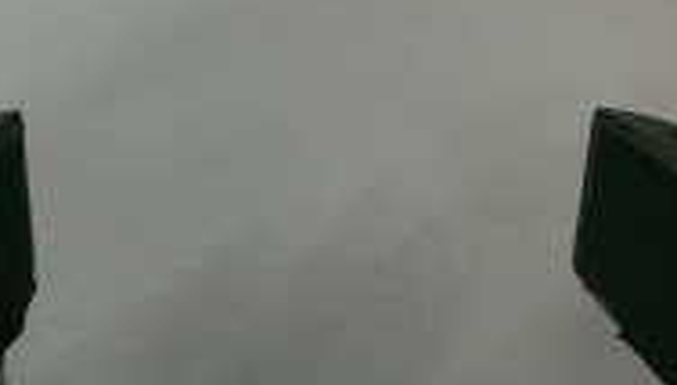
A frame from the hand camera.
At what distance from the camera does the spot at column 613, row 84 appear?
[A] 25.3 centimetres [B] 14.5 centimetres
B
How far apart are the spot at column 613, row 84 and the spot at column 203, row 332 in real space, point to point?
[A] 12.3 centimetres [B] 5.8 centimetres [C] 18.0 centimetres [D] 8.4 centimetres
D
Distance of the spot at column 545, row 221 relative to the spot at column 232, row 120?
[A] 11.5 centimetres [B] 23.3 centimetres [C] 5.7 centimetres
C
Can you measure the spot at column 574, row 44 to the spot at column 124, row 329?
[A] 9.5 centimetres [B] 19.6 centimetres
A
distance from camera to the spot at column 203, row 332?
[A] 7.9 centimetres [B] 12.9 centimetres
B
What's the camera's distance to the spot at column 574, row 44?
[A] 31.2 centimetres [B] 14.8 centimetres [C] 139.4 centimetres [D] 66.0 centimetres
B
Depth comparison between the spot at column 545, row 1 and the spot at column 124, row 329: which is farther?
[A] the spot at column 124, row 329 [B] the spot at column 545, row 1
B
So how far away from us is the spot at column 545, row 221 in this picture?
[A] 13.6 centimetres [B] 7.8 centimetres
A
